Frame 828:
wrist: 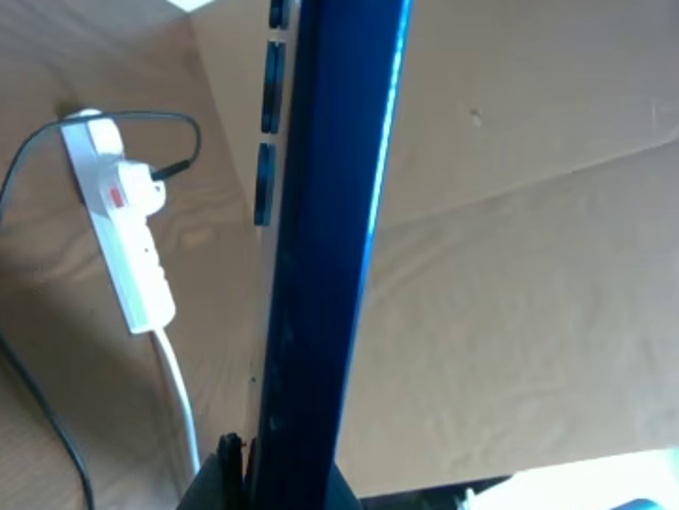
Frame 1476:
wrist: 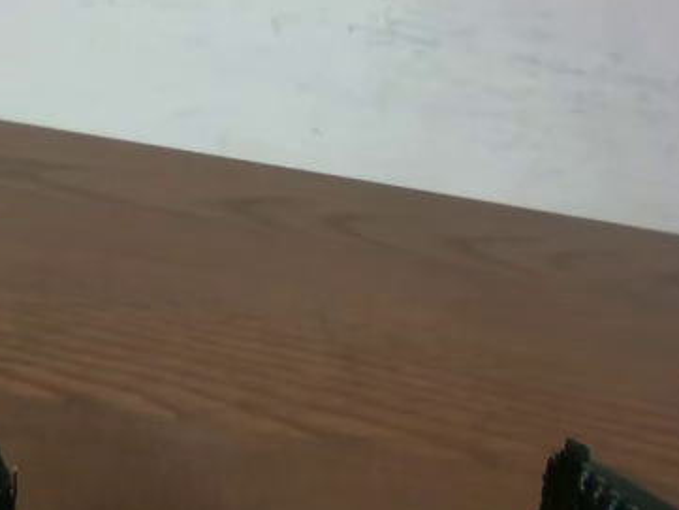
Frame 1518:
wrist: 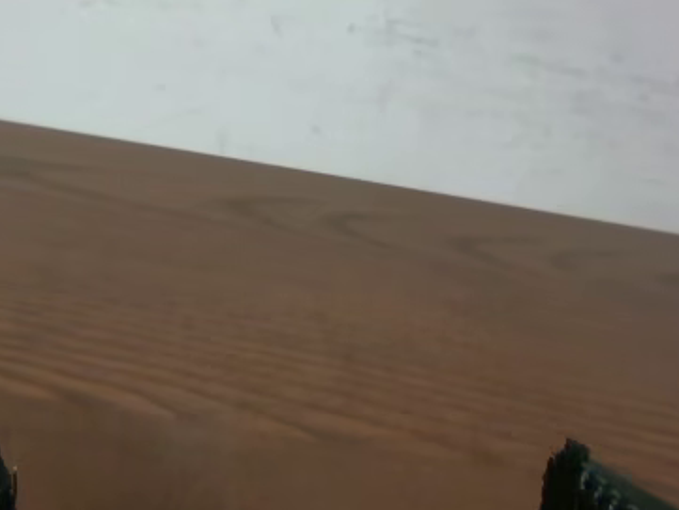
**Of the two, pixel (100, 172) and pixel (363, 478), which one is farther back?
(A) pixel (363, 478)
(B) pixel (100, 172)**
(B) pixel (100, 172)

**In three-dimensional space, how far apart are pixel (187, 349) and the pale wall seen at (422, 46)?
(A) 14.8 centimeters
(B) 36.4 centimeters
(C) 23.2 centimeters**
(B) 36.4 centimeters

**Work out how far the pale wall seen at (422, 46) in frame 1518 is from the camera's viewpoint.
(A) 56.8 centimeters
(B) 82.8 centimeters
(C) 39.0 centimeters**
(A) 56.8 centimeters

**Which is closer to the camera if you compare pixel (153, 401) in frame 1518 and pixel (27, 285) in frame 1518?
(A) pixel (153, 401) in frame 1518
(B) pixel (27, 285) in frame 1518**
(A) pixel (153, 401) in frame 1518

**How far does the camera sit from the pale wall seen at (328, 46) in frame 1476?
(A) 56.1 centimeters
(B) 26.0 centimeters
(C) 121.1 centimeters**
(A) 56.1 centimeters

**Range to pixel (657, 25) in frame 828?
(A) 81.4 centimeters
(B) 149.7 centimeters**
(A) 81.4 centimeters

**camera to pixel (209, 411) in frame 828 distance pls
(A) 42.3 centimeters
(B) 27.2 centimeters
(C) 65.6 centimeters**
(C) 65.6 centimeters

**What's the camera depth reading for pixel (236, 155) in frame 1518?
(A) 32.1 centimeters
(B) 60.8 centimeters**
(B) 60.8 centimeters

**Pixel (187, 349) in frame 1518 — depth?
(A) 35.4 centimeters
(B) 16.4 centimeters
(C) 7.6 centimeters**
(A) 35.4 centimeters

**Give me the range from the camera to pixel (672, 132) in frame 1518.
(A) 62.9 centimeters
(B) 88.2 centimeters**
(A) 62.9 centimeters

